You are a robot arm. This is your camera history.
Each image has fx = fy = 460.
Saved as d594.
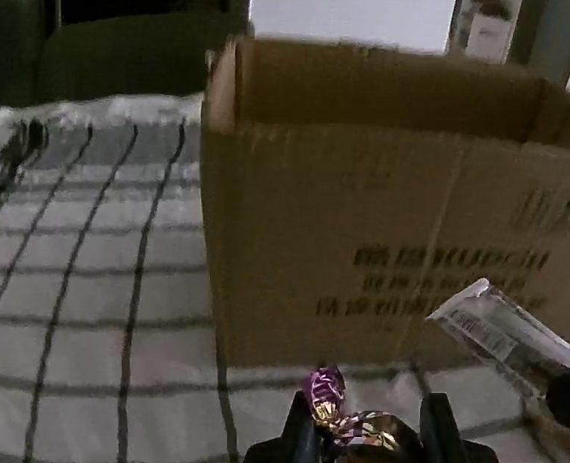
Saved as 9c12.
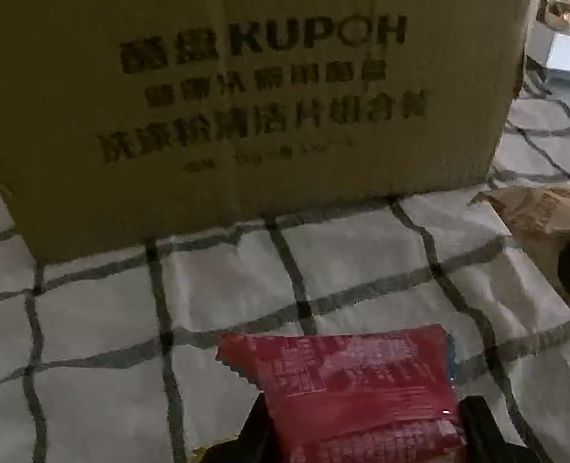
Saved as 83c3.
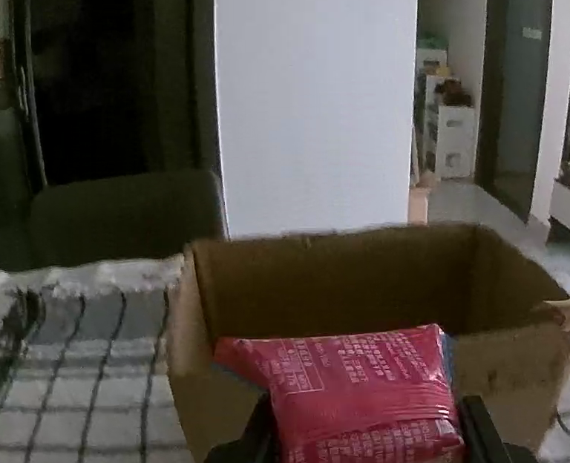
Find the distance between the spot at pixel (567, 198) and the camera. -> Roughly 204.4 cm.
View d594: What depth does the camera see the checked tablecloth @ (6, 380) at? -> 24.1 cm, roughly.
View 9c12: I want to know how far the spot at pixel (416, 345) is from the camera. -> Approximately 11.0 cm.
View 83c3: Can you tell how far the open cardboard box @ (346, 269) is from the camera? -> 34.4 cm from the camera.
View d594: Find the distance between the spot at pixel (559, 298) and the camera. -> 22.6 cm, roughly.
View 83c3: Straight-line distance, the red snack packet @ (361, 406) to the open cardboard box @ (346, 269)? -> Roughly 25.8 cm in a straight line.
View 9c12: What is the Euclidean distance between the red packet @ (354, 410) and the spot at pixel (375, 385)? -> Roughly 0.9 cm in a straight line.
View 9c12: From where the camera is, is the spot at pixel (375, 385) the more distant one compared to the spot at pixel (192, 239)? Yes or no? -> No
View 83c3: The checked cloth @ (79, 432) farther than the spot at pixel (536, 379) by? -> The checked cloth @ (79, 432) is farther by 13.4 cm.
